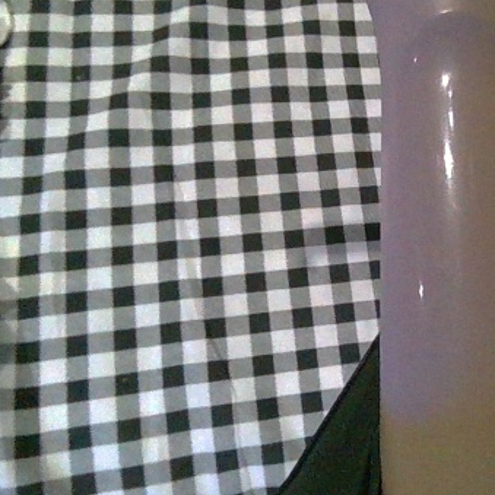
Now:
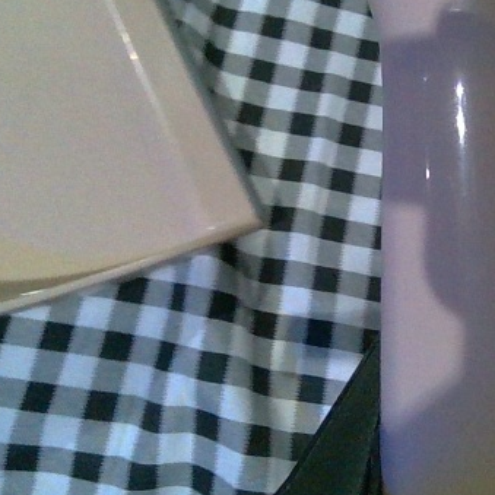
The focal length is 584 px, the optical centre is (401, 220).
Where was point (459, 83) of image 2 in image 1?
moved
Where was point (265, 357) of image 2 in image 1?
[37, 424]
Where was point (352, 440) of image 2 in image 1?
on the gripper
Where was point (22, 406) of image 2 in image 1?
out of view
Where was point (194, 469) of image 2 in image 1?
out of view
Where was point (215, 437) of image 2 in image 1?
out of view
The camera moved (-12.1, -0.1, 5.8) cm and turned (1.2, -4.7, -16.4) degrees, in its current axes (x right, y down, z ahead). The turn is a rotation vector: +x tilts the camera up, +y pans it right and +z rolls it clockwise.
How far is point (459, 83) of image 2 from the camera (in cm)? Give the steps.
Match in image 1: it moved, so can't triangulate
Estimated depth ≈ 8.3 cm
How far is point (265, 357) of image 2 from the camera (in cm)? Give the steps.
Match in image 1: (37, 424)
Lens distortion: too large to triangulate
Estimated depth ≈ 23.7 cm
